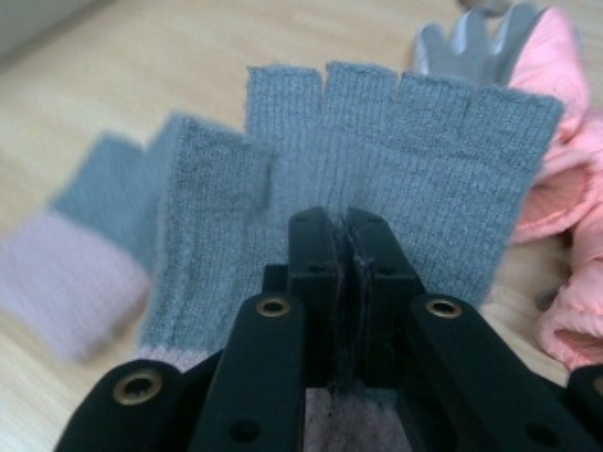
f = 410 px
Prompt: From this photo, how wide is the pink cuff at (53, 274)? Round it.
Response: 5 centimeters

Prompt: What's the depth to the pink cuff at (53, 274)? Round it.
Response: 19 centimeters

